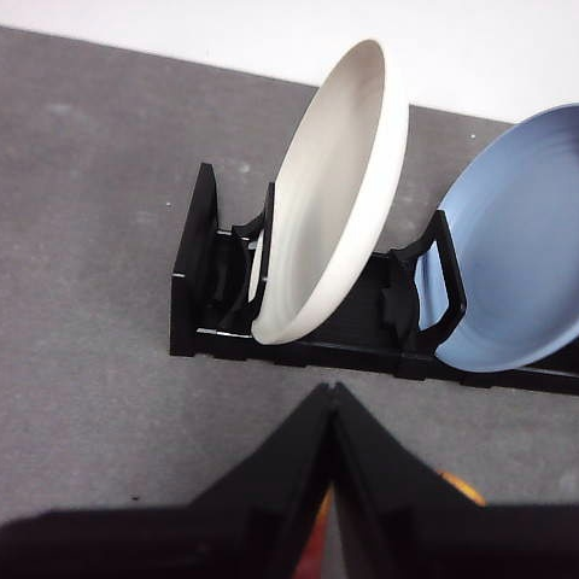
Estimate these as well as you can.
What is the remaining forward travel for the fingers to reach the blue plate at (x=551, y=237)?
The forward distance from the fingertips along the gripper's axis to the blue plate at (x=551, y=237) is 268 millimeters.
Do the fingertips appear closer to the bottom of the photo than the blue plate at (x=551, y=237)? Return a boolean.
True.
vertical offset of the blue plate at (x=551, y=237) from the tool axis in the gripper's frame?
For the arm to point straight at the blue plate at (x=551, y=237), its up/down shift in the end effector's frame is 29 millimeters down.
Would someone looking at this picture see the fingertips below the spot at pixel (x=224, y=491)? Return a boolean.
False.
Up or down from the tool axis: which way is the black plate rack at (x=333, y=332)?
In the tool frame, the vertical direction toward the black plate rack at (x=333, y=332) is down.
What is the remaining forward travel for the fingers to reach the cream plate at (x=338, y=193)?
The forward distance from the fingertips along the gripper's axis to the cream plate at (x=338, y=193) is 257 millimeters.
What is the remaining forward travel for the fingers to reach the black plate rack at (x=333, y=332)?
The forward distance from the fingertips along the gripper's axis to the black plate rack at (x=333, y=332) is 275 millimeters.
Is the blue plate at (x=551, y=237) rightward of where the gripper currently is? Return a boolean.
True
